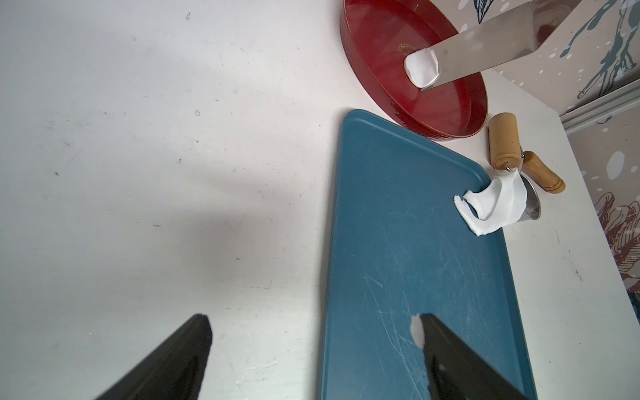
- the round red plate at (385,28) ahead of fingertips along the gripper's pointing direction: 0.40 m
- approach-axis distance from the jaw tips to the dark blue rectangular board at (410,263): 0.12 m
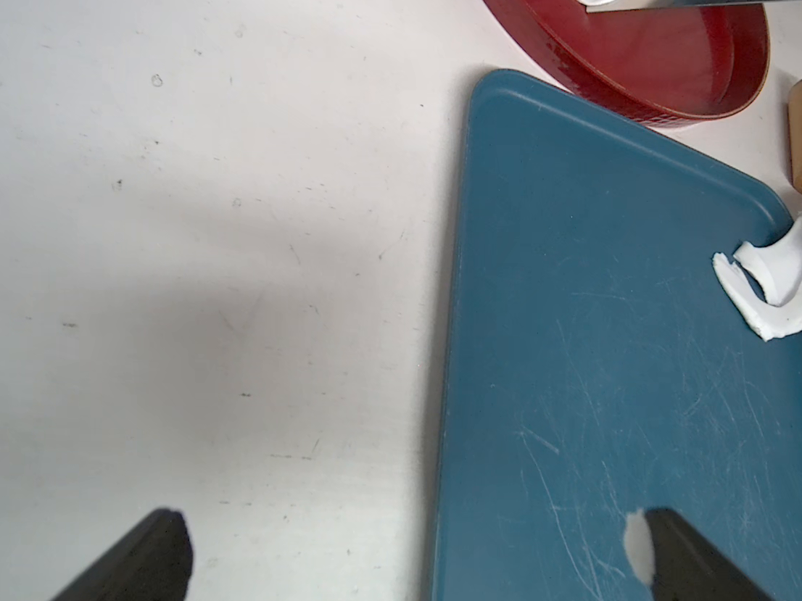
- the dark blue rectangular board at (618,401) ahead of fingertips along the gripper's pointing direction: 0.12 m
